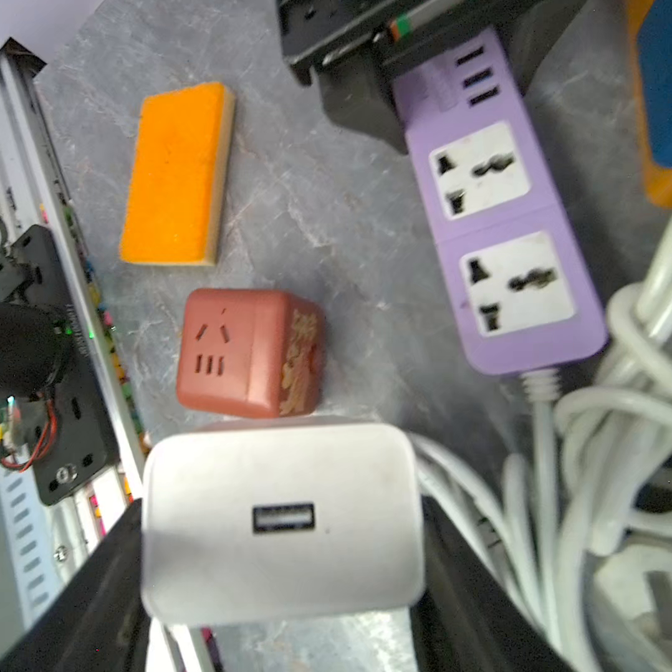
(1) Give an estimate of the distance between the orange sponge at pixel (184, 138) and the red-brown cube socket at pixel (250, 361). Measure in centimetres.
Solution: about 16.0 cm
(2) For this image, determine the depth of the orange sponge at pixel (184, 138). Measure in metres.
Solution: about 0.279 m
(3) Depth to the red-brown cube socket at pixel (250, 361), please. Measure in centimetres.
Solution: about 19.1 cm
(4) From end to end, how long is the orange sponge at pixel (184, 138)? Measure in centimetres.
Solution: about 11.3 cm
